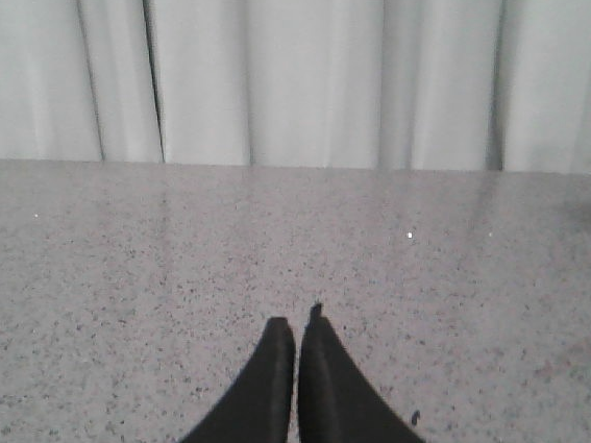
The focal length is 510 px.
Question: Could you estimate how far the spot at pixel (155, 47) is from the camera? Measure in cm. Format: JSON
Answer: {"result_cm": 57.4}

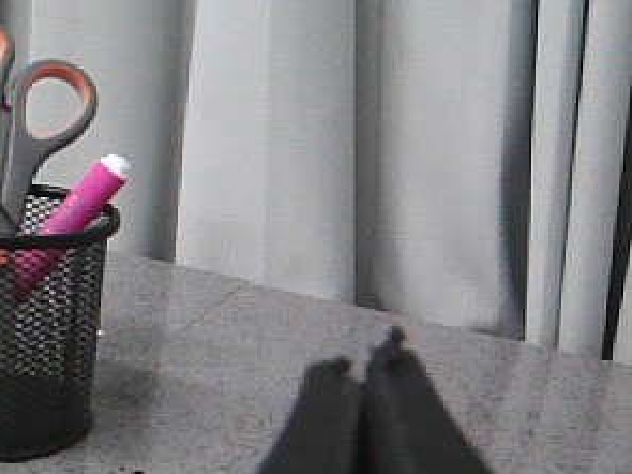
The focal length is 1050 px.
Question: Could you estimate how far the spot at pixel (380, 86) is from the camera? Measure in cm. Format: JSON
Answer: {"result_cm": 70.8}

